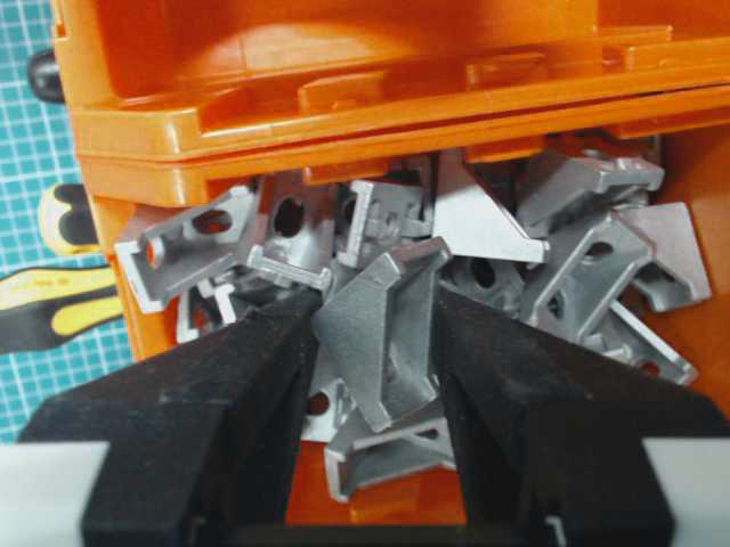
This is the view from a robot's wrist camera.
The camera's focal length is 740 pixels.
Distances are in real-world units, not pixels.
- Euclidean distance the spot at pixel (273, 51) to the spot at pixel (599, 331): 5 in
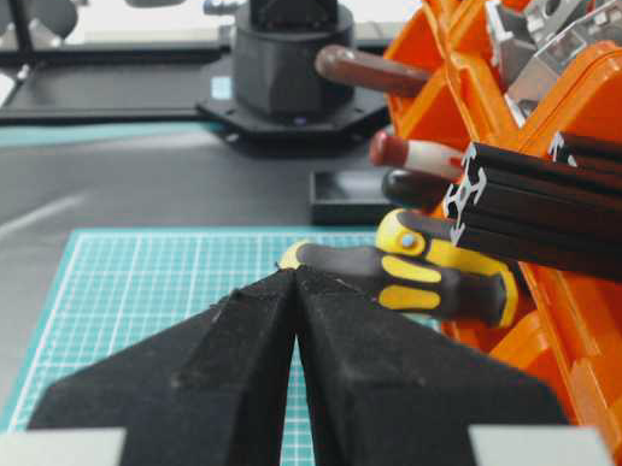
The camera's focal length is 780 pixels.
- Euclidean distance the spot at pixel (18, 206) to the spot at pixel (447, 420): 25 in
